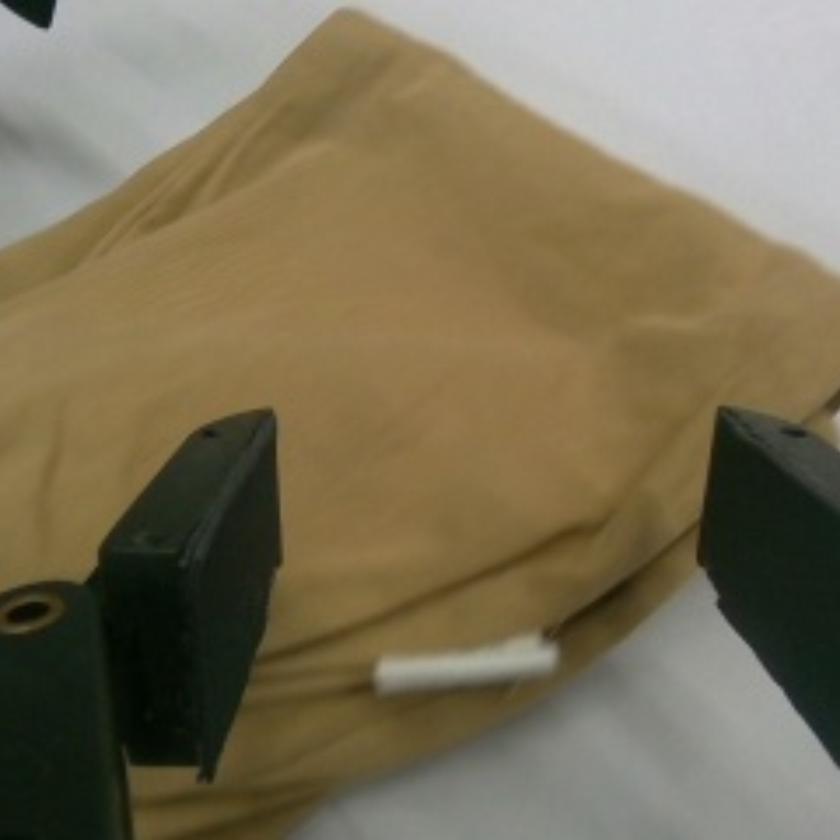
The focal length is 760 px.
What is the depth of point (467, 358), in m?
0.17
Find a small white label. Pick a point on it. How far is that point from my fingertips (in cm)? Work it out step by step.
Where the fingertips would meet: pixel (482, 463), depth ≈ 11.2 cm
Small white label: pixel (467, 666), depth ≈ 11.9 cm
Ahead = object depth - fingertip depth = 11.9 - 11.2 = 0.7 cm
Right of the fingertips ≈ -0.2 cm
Down from the fingertips ≈ 3.2 cm
Distance = √(ahead² + right² + down²) = √(0.7² + (-0.2)² + 3.2²) = 3.3 cm
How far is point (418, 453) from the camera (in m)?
0.15
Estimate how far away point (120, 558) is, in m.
0.07
